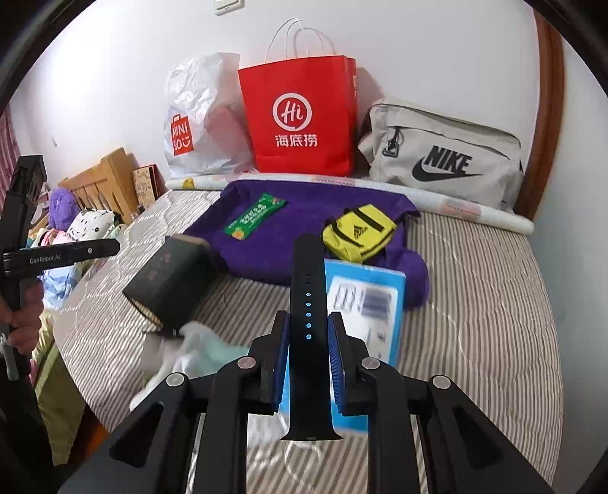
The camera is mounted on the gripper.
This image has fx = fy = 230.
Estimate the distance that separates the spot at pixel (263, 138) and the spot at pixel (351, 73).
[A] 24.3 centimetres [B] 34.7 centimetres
A

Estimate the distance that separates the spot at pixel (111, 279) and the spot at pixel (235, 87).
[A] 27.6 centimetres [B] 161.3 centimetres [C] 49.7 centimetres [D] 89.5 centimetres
C

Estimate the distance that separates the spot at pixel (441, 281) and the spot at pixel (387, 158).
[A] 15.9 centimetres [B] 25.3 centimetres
B

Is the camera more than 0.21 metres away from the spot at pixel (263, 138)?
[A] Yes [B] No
A

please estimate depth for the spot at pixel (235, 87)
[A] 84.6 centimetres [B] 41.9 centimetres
B

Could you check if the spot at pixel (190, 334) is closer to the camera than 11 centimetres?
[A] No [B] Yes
A

